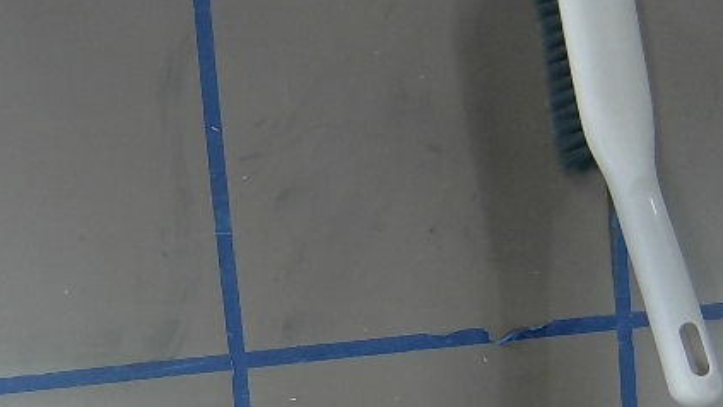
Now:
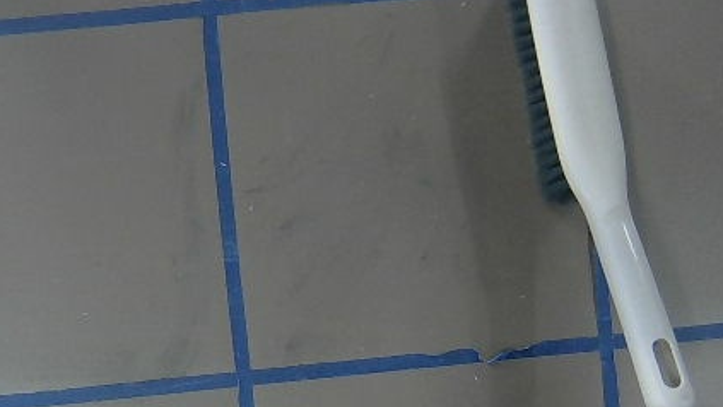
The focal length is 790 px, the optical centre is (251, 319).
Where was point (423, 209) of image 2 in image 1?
[431, 178]
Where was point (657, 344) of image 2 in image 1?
[684, 329]
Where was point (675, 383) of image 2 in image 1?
[703, 371]
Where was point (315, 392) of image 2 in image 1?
[314, 375]
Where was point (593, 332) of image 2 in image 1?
[611, 310]
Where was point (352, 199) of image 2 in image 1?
[355, 167]
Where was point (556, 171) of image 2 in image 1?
[577, 137]
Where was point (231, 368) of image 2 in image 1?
[224, 350]
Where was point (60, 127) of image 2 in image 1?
[36, 88]
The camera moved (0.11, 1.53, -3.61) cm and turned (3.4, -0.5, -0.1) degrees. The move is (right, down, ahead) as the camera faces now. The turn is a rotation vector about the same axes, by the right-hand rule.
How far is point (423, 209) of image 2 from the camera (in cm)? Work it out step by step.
Match in image 1: (431, 178)
Lens distortion: small
Without the rotation = (431, 178) rotated by (-3.4, 0.5, 0.1) degrees = (437, 226)
Parallax in y = 226 - 209 = 17 px
Pixels from centre = 226 - 319 = -93 px
Depth = (focal length · move down - pixels from centre · move ahead) / parallax = (790 · 1.53 - (-93) · (-3.61)) / 17 = (1208.7 - 335.73) / 17 = 872.97 / 17 = 51.4 cm
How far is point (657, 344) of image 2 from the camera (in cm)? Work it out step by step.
Match in image 1: (684, 329)
Lens distortion: small
Without the rotation = (684, 329) rotated by (-3.4, 0.5, 0.1) degrees = (694, 377)
Parallax in x = 694 - 657 = 37 px
Pixels from centre = 694 - 251 = 443 px
Depth = (focal length · move right - pixels from centre · move ahead) / parallax = (790 · 0.11 - 443 · (-3.61)) / 37 = (86.9 - (-1599.23)) / 37 = 1686.13 / 37 = 45.6 cm
